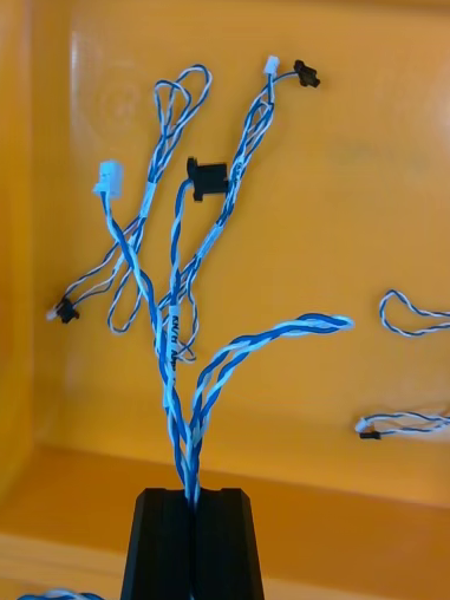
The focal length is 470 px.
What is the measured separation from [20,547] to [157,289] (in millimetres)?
154

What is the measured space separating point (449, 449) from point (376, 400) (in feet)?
0.180

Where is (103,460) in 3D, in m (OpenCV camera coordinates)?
(-0.078, 0.102, 0.297)

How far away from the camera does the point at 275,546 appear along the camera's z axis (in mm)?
261

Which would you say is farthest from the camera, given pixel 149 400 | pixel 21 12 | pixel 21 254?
pixel 149 400

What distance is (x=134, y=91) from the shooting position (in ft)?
0.718

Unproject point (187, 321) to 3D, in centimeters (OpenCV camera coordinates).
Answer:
(-2.1, 1.2, 26.1)

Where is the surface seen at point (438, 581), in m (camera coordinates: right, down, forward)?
(0.112, 0.147, 0.258)

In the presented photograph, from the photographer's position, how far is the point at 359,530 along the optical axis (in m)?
0.279

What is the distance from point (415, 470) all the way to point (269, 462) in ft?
0.283

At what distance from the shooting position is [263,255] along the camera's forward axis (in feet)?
0.806

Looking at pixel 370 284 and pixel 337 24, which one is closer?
pixel 337 24

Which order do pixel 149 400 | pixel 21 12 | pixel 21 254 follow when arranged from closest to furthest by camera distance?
pixel 21 12 → pixel 21 254 → pixel 149 400

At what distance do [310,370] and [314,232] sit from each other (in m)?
0.080

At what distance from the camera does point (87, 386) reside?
281 millimetres

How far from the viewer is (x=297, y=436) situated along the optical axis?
0.938 ft

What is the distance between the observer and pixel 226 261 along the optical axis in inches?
9.75

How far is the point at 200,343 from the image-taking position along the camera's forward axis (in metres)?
0.266

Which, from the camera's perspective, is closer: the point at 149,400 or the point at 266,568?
the point at 266,568

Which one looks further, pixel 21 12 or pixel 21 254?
pixel 21 254

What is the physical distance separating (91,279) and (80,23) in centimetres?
12.8

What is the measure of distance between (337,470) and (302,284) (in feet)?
0.405

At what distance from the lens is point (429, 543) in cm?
27.8
